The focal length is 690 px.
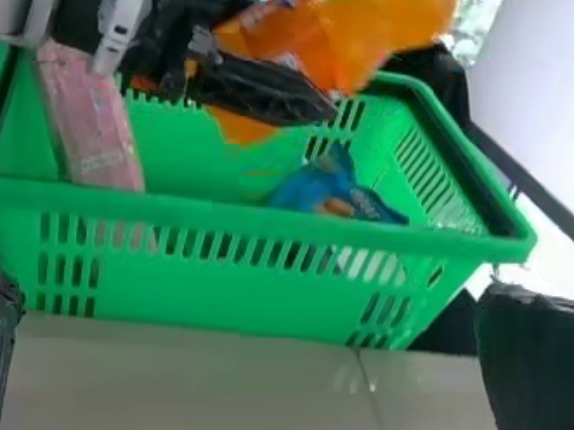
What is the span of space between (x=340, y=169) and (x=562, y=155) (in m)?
0.425

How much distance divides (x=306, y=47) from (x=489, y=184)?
286 millimetres

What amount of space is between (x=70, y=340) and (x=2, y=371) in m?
0.394

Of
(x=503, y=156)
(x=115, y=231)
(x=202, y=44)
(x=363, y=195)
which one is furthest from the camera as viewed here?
(x=503, y=156)

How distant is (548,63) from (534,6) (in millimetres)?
94

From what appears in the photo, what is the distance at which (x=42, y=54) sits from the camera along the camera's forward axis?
17.68 inches

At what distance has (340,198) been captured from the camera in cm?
64.4

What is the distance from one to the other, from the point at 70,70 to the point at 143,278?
0.154 m

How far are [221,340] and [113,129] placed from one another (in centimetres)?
17.5

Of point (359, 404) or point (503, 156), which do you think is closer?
point (359, 404)

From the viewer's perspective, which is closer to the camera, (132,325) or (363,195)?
(132,325)

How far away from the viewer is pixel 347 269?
49.3 centimetres

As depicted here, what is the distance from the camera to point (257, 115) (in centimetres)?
32.1

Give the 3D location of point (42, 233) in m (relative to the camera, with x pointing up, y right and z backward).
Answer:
(-0.012, -0.164, -0.444)

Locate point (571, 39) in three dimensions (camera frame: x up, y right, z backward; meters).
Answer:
(0.232, 0.373, -0.993)

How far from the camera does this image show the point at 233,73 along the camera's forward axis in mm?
306

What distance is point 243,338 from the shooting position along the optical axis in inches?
20.04

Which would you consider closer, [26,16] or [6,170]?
[26,16]

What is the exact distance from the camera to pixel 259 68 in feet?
1.021

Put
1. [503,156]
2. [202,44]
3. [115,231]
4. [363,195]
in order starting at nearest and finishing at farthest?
[202,44]
[115,231]
[363,195]
[503,156]

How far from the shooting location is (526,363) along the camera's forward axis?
0.093 m

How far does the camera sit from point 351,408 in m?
0.481

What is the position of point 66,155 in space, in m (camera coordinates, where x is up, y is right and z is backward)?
(0.045, -0.162, -0.494)
